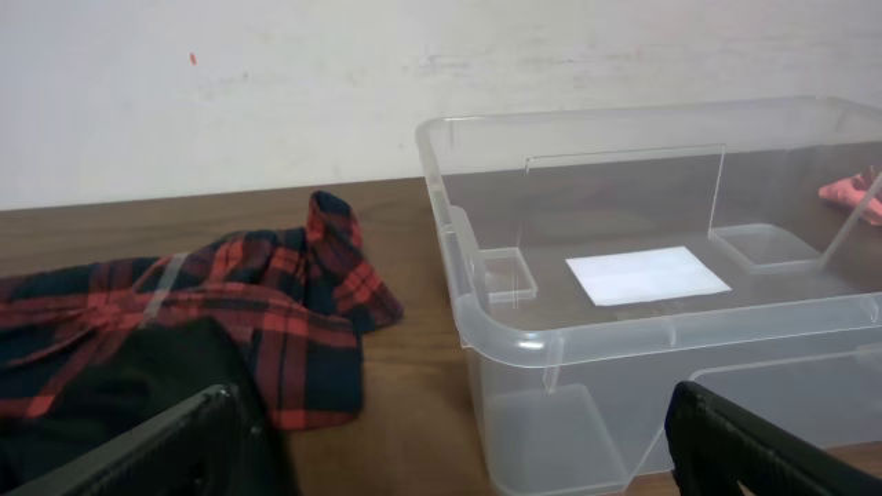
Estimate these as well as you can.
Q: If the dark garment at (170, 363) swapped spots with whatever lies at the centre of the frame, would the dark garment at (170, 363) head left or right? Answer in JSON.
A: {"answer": "right"}
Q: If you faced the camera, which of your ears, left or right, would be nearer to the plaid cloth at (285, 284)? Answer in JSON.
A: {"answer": "right"}
